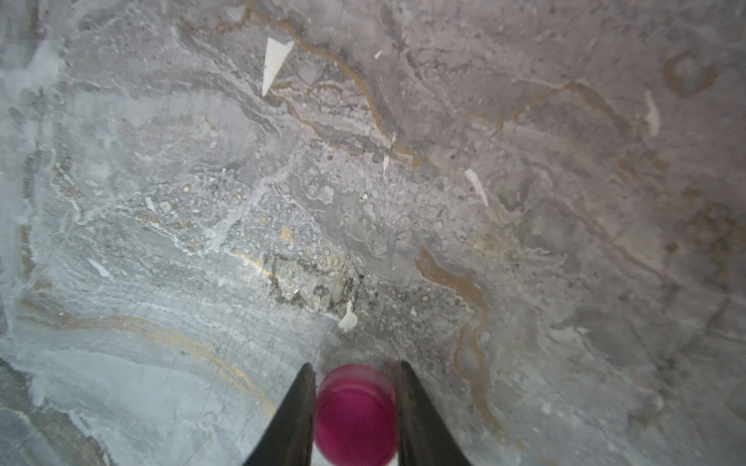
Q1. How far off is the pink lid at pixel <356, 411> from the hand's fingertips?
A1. 1 centimetre

